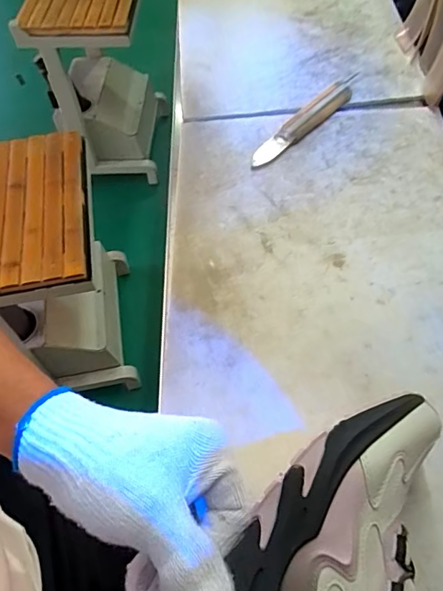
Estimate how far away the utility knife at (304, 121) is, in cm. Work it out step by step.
Edge pixels: (251, 160), (358, 74)
Physical span across the view ≈ 15.6 cm
Span in pixels = √((358 - 251)² + (160 - 74)²) = 137 px
Focal length ≈ 470 px
Depth = focal length · physical span / span in pixels = 470 · 15.6 / 137 = 53.5 cm
